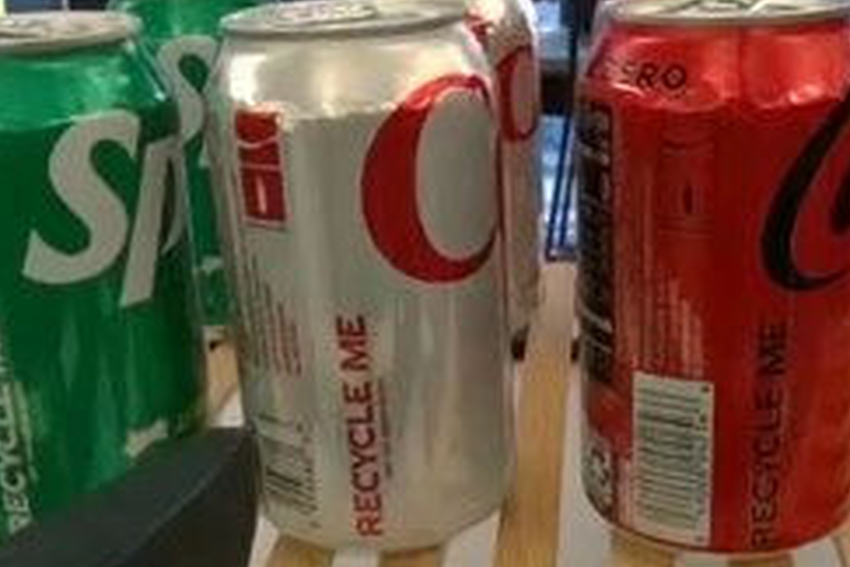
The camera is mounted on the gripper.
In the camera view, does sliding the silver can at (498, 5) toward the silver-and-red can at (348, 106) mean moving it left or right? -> left
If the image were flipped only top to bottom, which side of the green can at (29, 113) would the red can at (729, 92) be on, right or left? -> right
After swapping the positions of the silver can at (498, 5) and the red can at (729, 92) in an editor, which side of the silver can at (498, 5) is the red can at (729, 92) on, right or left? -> left
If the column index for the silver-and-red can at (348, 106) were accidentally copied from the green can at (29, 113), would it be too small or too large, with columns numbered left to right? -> too small
